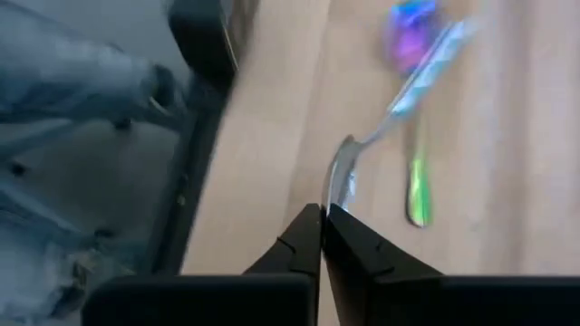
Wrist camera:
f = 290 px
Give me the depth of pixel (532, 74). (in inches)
7.0 inches
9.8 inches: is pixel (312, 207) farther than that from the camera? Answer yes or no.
no
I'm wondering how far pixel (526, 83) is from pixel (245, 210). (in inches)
7.3 inches
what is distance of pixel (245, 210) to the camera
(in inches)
5.7 inches
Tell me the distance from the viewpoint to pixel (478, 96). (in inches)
6.8 inches
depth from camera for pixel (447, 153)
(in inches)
6.4 inches
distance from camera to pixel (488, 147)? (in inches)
6.6 inches
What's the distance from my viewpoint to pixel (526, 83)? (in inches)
7.0 inches
